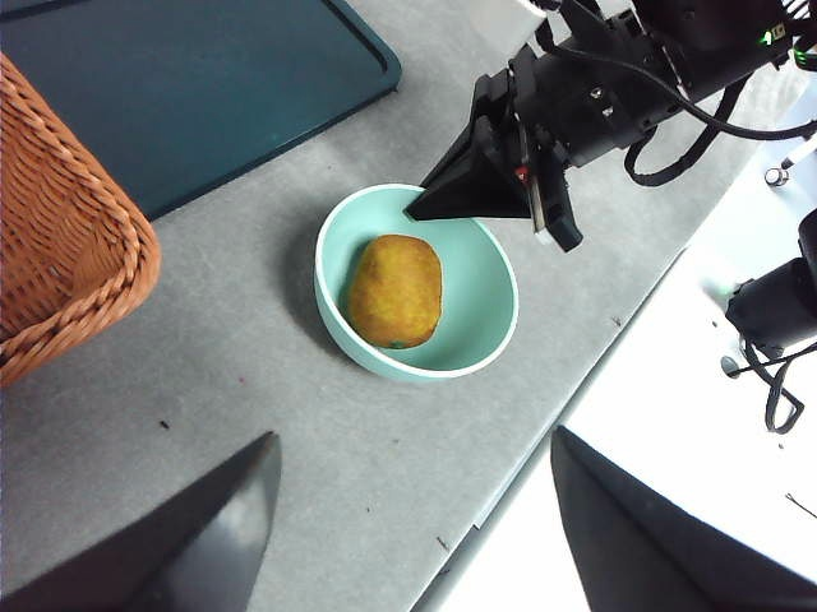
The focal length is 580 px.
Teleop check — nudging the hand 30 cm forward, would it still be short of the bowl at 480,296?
nope
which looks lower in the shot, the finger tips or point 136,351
the finger tips
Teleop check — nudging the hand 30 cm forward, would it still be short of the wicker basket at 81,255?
nope
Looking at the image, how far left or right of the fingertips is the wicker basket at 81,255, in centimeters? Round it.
left: 16 cm
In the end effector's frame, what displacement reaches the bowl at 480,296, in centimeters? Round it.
right: 4 cm, down: 5 cm and forward: 23 cm
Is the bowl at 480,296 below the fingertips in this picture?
nope
